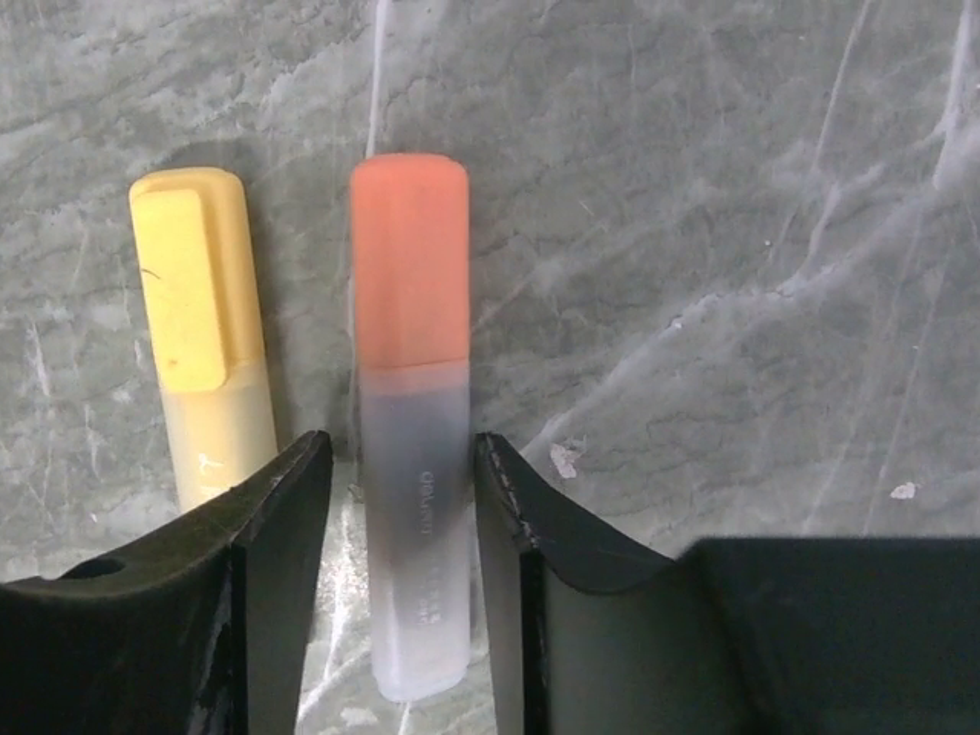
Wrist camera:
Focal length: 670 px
The orange marker located at x=409, y=187: how wide in cm?
2.2
What's the biggest dimension of the orange marker located at x=409, y=187 in cm?
11.8
What is the distance between the camera and the orange marker located at x=409, y=187 in cm?
12.4
